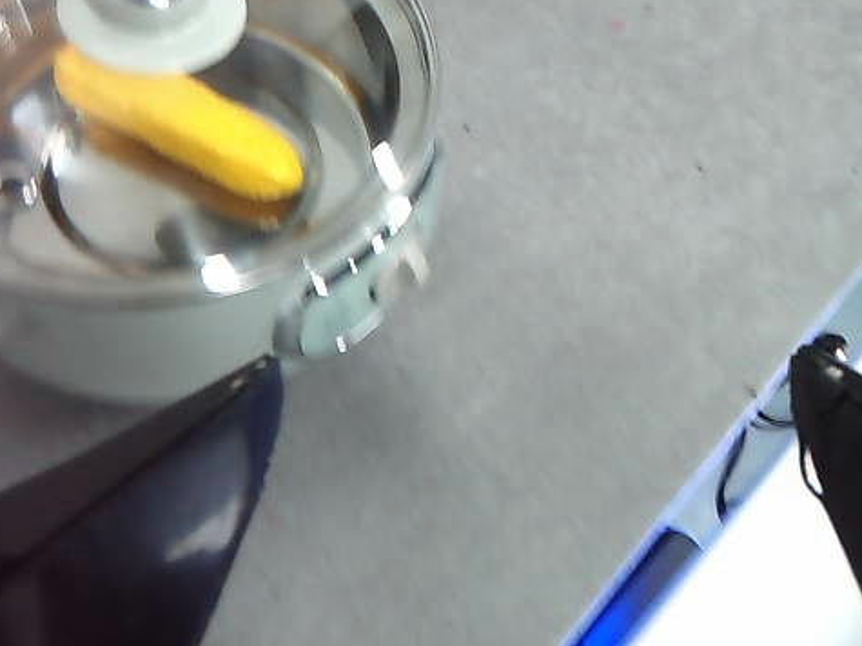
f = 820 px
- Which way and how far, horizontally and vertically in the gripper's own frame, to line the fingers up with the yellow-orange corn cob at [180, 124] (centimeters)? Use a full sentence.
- The in-plane displacement from the gripper axis to the yellow-orange corn cob at [180, 124] amounts to 17.6 centimeters to the left and 3.0 centimeters down.
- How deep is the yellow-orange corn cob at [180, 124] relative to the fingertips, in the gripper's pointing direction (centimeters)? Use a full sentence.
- To be level with the yellow-orange corn cob at [180, 124], the gripper must still advance 28.1 centimeters.
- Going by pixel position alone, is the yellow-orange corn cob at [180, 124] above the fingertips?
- Yes.
